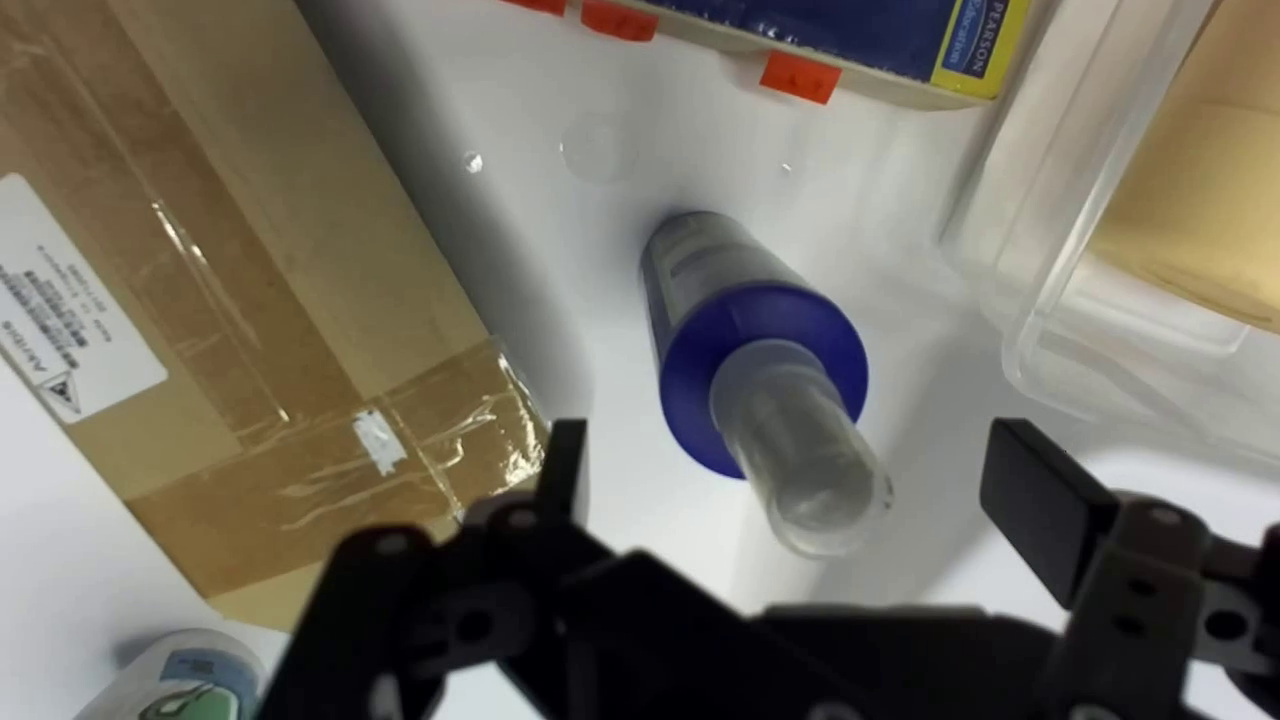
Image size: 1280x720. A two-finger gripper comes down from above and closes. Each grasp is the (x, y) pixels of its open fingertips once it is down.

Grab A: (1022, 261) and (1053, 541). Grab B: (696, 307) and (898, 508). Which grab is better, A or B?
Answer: B

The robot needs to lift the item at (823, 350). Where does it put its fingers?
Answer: [[684, 482], [884, 357]]

